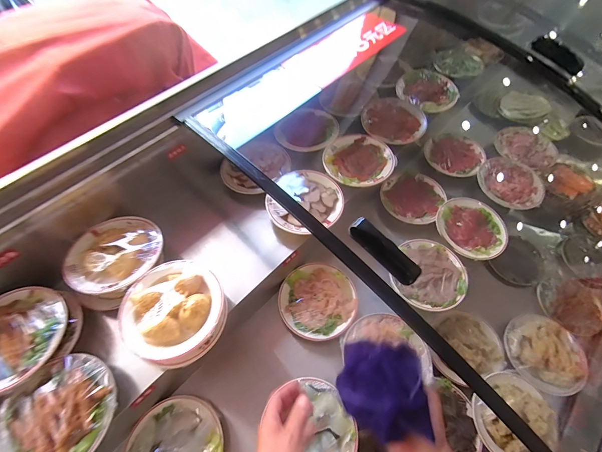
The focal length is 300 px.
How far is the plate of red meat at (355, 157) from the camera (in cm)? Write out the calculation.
Endpoints: (322, 161), (397, 161)
Physical size ~ 16.8 cm
Size in the image = 397 - 322 = 75 px
Distance = focal length * physical size / size in the image = 300 * 16.8 / 75 = 67.2 cm
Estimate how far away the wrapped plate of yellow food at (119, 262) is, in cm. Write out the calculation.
Endpoints: (65, 256), (160, 256)
Physical size ~ 16.0 cm
Size in the image = 160 - 65 = 95 px
Distance = focal length * physical size / size in the image = 300 * 16.0 / 95 = 50.5 cm
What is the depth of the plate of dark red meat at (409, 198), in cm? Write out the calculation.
Endpoints: (380, 198), (446, 198)
Physical size ~ 16.3 cm
Size in the image = 446 - 380 = 66 px
Distance = focal length * physical size / size in the image = 300 * 16.3 / 66 = 74.1 cm
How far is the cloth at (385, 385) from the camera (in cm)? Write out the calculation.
Endpoints: (385, 342), (385, 444)
Physical size ~ 12.5 cm
Size in the image = 444 - 342 = 102 px
Distance = focal length * physical size / size in the image = 300 * 12.5 / 102 = 36.8 cm
